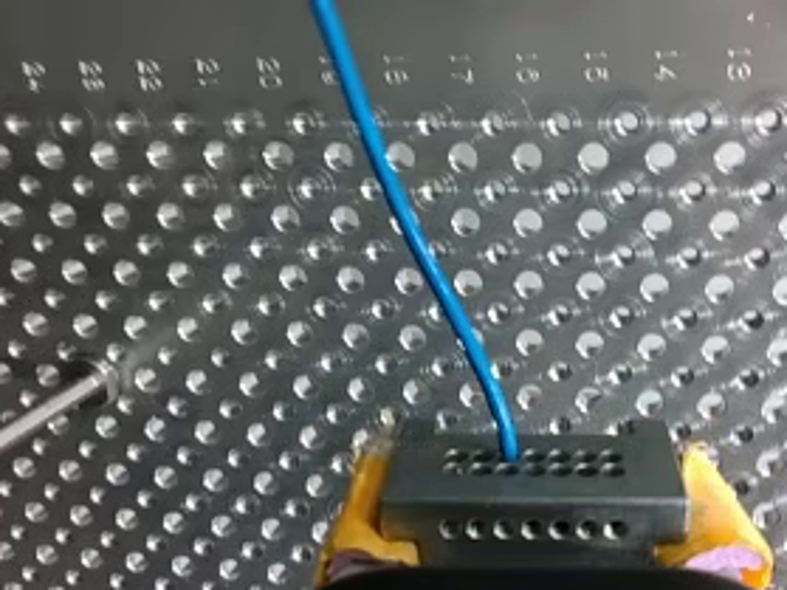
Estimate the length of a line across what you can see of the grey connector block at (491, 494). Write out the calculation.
Real size ≈ 4.4 cm
Edges: (379, 494), (684, 494)
Apparent size = 684 - 379 = 305 px
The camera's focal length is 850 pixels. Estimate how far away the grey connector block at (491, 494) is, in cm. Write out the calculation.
Depth = focal length · real size / apparent size = 850 · 4.4 / 305 = 12.3 cm
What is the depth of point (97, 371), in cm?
30.5
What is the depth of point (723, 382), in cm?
27.5
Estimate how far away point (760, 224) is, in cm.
25.5
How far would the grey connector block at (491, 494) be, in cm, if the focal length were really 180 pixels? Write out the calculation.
Depth = focal length · real size / apparent size = 180 · 4.4 / 305 = 2.6 cm
